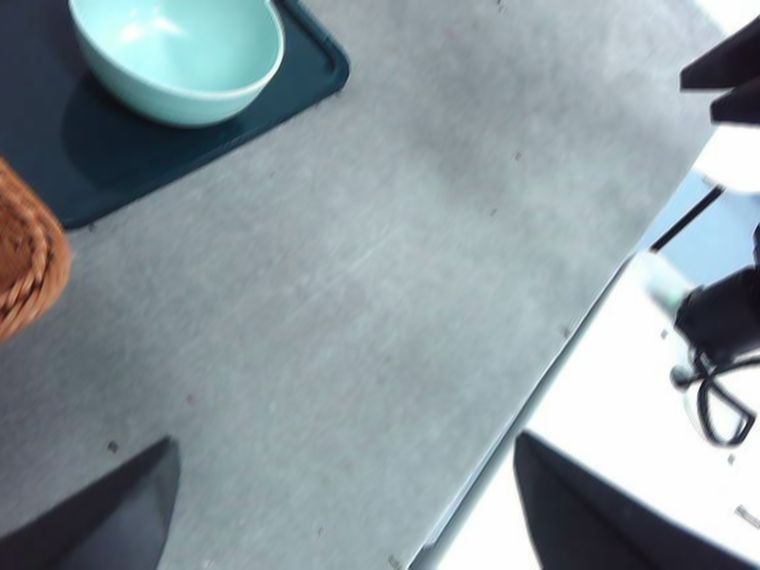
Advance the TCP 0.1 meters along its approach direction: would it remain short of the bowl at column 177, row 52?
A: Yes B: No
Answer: A
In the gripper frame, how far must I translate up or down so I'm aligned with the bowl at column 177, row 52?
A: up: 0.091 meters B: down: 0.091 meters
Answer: A
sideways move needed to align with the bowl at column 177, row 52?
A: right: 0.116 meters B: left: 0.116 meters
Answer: B
